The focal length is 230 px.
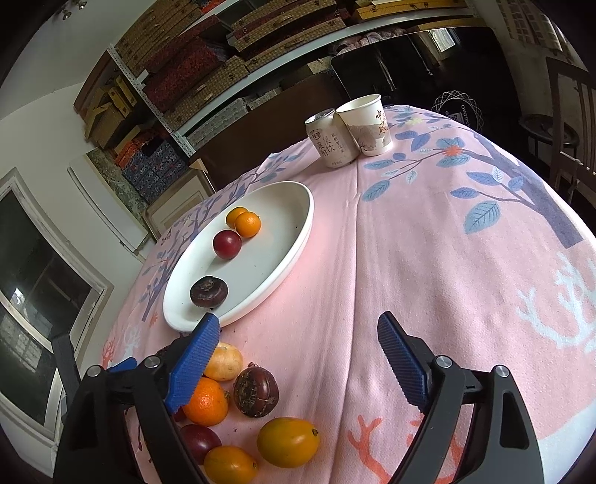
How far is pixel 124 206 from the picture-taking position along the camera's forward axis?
1.26 metres

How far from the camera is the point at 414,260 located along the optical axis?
0.545 feet

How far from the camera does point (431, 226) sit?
0.566 ft

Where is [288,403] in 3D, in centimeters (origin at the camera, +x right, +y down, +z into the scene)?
(-0.8, 11.1, 14.5)

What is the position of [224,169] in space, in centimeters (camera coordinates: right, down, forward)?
(-42.3, -47.6, 117.8)

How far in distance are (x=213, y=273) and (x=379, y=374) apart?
26.8 cm

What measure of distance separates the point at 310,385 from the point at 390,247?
0.13m

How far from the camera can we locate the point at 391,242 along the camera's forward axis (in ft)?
0.63

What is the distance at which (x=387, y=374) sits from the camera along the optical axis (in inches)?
4.87

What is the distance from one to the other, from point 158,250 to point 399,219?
0.69m

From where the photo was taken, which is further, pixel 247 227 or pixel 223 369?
pixel 247 227

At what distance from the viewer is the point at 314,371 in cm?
15.5

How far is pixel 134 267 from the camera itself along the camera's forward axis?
4.140 ft

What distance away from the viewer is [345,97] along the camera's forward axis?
0.88m

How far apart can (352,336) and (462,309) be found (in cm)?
8.1

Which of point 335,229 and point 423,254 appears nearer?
point 423,254

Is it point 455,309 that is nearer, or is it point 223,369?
point 455,309

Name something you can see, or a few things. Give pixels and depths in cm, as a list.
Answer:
- white plate (276, 238): 29.0 cm
- drink can (330, 140): 31.8 cm
- paper cup (369, 125): 27.6 cm
